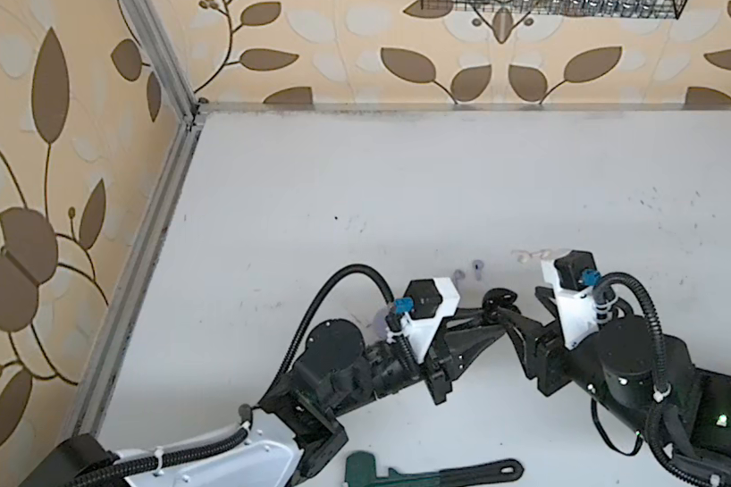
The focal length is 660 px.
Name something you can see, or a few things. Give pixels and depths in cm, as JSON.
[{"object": "green pipe wrench", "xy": [360, 485], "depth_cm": 80.1}]
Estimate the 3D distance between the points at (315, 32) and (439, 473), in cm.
73.3
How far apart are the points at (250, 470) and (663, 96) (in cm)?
96.9
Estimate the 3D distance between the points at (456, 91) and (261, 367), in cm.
69.2
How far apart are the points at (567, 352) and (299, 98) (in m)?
0.799
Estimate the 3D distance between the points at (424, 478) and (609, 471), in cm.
23.2
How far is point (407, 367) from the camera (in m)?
0.689
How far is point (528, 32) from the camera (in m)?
1.131
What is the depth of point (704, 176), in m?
1.141
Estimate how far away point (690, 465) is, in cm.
54.8
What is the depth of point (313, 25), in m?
1.123
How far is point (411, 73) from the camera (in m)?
1.202
